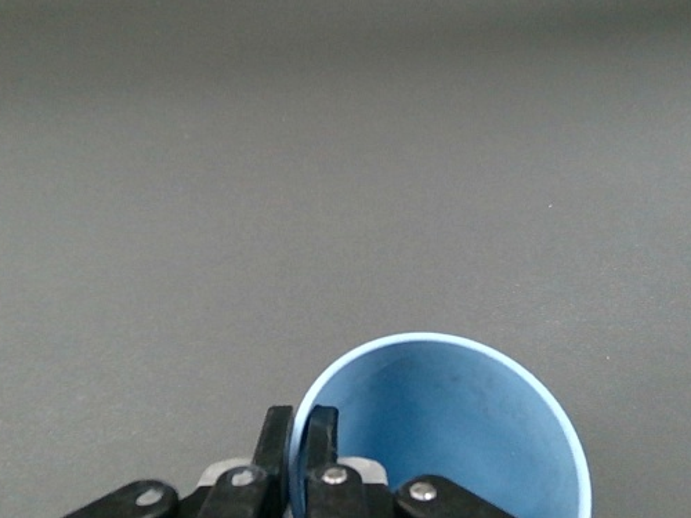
Tell me how far into the scene the point at column 525, row 391 sits, measured from the camera. (in cm) Round it.
=> 16 cm.
The point at column 525, row 391 is how far from the point at column 172, row 214 (cm)? Round it.
=> 21 cm.
Range to the point at column 53, row 218 (cm)? Round it.
=> 28 cm.
Camera distance of the point at column 581, row 176 (cm)? Round it.
=> 31 cm.
The point at column 549, row 297 is how far from the camera (cm)? Round it.
=> 28 cm.
Report the depth value at the point at column 590, row 199. (in cm) Round it.
=> 31 cm.
Using depth, how far is the point at column 549, row 297 from the point at column 590, row 199 (cm)? Round it.
=> 7 cm.
How far into the scene is the point at column 329, row 93, counting from the camera (cm)? Round it.
=> 33 cm.
